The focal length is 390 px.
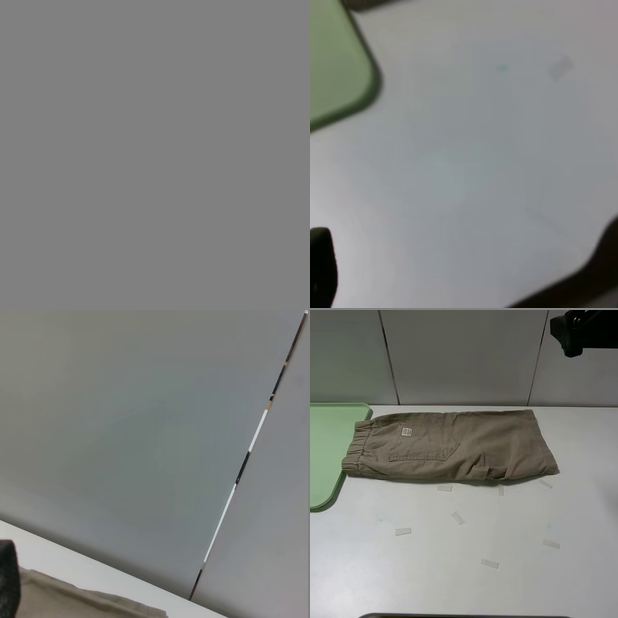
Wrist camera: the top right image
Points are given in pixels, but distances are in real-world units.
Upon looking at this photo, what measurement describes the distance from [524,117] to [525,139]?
0.068 feet

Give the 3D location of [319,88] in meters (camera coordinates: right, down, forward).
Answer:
(-0.125, -0.056, 0.344)

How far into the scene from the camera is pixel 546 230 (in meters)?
0.32

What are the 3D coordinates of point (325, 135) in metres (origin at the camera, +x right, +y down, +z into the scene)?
(-0.119, -0.016, 0.339)

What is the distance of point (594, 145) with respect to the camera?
0.33 m

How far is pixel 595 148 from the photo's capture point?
332 millimetres

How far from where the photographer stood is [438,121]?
13.45 inches

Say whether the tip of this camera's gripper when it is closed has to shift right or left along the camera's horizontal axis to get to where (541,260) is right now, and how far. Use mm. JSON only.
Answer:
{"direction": "right", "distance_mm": 55}

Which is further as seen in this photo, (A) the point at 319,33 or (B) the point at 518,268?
(A) the point at 319,33

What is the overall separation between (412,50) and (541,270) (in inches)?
8.68

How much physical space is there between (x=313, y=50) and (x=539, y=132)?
0.700ft

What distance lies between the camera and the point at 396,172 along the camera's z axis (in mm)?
330

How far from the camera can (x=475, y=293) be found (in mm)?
303

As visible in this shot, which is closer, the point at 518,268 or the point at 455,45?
the point at 518,268

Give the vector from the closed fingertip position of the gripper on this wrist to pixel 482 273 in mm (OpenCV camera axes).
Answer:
(8, 63, 184)

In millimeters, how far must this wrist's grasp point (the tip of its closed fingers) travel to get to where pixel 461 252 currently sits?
195

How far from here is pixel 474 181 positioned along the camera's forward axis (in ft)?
1.07

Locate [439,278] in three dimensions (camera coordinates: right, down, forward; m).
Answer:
(-0.019, 0.098, 0.307)

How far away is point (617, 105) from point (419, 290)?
22.8cm

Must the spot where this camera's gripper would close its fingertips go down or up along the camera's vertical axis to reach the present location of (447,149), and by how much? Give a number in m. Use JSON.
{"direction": "up", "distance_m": 0.035}

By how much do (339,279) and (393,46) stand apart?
8.06 inches

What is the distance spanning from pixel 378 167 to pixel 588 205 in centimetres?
17.8

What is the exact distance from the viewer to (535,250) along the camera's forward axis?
311 mm

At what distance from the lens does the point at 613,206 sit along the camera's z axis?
1.044ft
